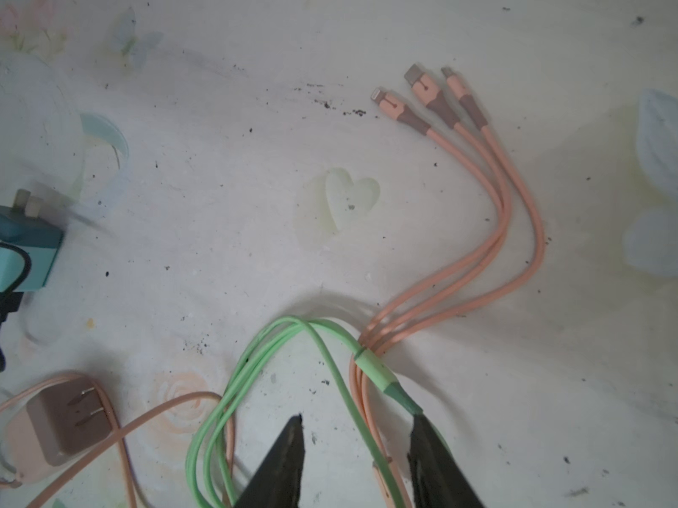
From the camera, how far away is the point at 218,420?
0.169 meters

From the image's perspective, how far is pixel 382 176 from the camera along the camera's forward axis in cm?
16.6

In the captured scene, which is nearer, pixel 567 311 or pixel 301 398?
pixel 567 311

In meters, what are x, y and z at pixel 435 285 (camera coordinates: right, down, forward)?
(0.053, 0.016, 0.151)

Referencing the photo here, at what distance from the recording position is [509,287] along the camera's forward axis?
0.142 metres

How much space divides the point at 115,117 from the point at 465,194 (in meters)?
0.245

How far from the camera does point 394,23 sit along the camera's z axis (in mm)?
174

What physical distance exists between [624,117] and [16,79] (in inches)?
16.33

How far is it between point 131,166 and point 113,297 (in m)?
0.086

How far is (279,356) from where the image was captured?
0.170 metres

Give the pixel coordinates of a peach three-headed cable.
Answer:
[504,220]

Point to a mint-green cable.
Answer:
(266, 343)

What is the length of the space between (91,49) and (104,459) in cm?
27.4

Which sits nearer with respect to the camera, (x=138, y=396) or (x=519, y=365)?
(x=519, y=365)

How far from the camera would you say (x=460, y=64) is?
16.1cm

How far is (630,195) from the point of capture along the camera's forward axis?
0.438 feet

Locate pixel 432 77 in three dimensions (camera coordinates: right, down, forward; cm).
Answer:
(5.4, -9.4, 16.5)

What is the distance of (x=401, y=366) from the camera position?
0.498 ft

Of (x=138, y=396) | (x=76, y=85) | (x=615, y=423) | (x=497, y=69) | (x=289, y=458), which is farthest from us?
(x=76, y=85)
